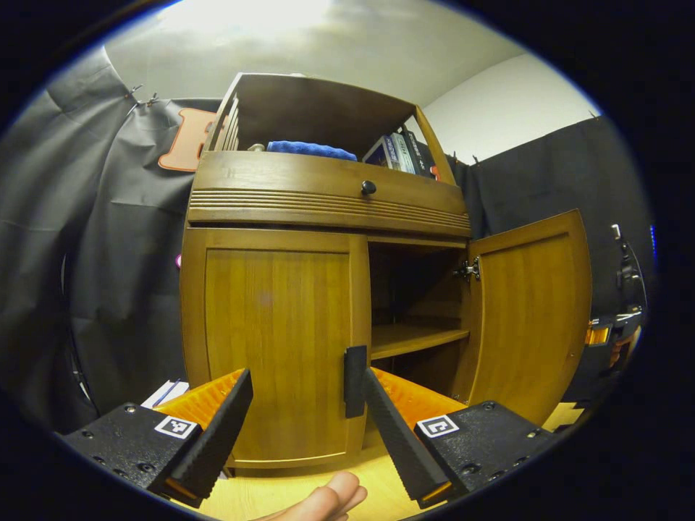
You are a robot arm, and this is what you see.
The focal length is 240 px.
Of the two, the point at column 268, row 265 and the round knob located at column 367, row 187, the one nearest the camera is the point at column 268, row 265.
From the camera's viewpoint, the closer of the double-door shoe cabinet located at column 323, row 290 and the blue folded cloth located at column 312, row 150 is the double-door shoe cabinet.
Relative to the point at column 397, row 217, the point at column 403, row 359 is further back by two hundred ninety-three millimetres.
